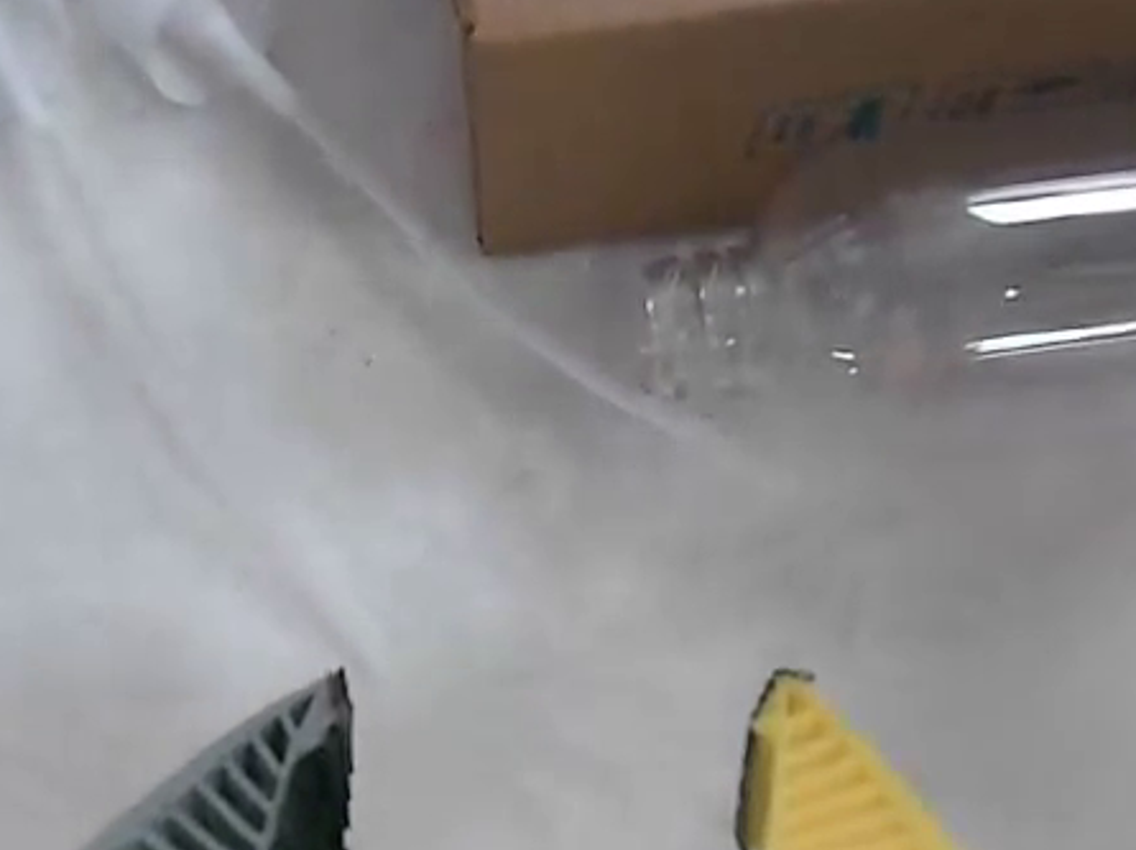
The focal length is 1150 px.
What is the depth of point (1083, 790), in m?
0.157
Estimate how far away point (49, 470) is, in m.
0.185
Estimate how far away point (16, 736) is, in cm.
17.3
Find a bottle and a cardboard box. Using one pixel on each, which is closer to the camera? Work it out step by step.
Bottle: at (1035, 297), depth ~ 17.4 cm
Cardboard box: at (639, 111), depth ~ 15.0 cm
Compare the depths: 15.0 < 17.4
Closer to the camera: cardboard box
